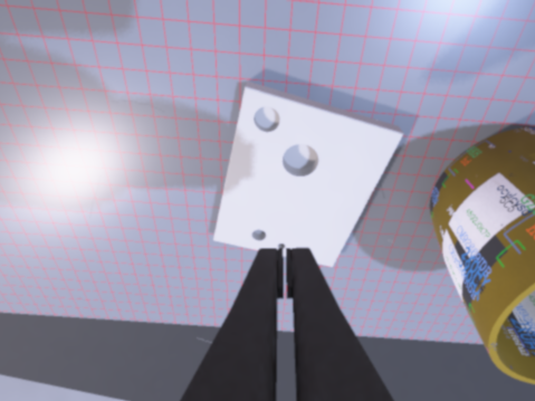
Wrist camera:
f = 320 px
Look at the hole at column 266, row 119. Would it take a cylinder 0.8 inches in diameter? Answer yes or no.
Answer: No.
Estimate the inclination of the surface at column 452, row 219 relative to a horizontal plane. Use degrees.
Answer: 85 deg.
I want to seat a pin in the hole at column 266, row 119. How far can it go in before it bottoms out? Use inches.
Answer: 0.2 inches.
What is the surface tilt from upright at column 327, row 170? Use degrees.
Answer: 90 deg.
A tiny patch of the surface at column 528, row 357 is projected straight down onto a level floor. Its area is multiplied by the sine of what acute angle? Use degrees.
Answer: 0 deg.
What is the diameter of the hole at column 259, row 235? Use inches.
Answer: 0.3 inches.
